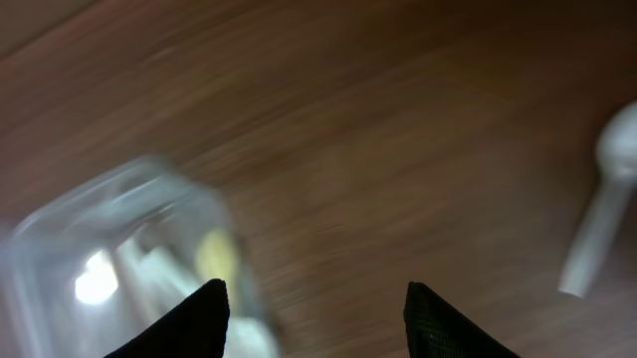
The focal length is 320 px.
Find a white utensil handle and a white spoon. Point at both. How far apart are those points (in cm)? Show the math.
White utensil handle: at (595, 234), depth: about 26.7 cm
White spoon: at (618, 139), depth: about 27.2 cm
Gap across the image: about 8.3 cm
Depth gap = 27.2 - 26.7 = 0.5 cm
Total distance = sqrt(gap across the image^2 + depth gap^2) = sqrt(8.3^2 + 0.5^2) = 8.3 cm
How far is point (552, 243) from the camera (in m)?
0.271
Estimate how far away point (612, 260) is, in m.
0.263
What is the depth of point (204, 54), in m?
0.345
